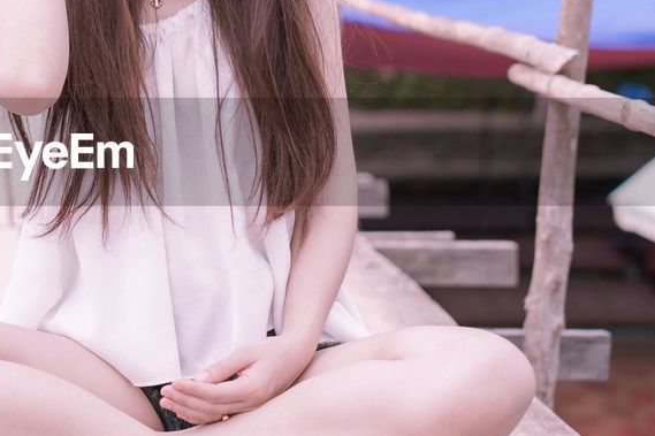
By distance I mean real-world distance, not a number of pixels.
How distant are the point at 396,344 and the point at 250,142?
0.92ft

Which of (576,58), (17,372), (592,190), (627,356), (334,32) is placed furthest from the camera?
(592,190)

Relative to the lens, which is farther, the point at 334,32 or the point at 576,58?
the point at 576,58

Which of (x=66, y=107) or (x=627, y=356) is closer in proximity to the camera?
(x=66, y=107)

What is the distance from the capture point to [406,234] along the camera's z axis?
2882 mm

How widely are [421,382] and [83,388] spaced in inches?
13.5

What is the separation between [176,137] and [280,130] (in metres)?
0.12

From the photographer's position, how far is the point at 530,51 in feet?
7.13

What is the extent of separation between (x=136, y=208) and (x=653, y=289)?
228 inches

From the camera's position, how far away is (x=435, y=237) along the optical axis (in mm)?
2967

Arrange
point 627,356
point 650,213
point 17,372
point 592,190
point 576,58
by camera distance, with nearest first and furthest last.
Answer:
1. point 17,372
2. point 576,58
3. point 650,213
4. point 627,356
5. point 592,190

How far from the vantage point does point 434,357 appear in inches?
52.7

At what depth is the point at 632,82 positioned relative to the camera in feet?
26.3

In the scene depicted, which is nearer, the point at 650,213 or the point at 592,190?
the point at 650,213

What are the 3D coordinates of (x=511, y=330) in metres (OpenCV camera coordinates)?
(0.29, 0.18, 2.24)

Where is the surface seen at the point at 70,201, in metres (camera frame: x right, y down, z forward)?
(-0.27, -0.02, 1.43)

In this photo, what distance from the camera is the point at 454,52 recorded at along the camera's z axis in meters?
5.03

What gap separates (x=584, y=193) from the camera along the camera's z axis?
8.19 metres

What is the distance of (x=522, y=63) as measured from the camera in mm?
2317

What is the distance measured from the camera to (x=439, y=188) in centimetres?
848

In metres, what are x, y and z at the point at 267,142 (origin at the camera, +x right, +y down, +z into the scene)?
(-0.06, -0.08, 1.48)

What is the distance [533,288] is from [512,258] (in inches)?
23.4

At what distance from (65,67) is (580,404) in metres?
5.15
